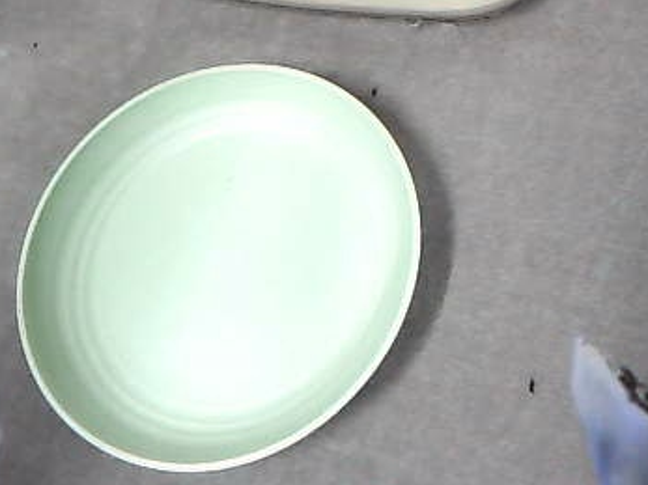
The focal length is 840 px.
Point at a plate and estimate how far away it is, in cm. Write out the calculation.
Position in the image: (219, 267)
Edges: (64, 421), (372, 113)
Size in the image = √((372 - 64)² + (421 - 113)²) = 436 px
Physical size ≈ 19.8 cm
Distance = focal length · physical size / size in the image = 840 · 19.8 / 436 = 38.1 cm
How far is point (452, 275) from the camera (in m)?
0.380
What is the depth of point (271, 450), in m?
0.347
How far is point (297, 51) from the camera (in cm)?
45.1
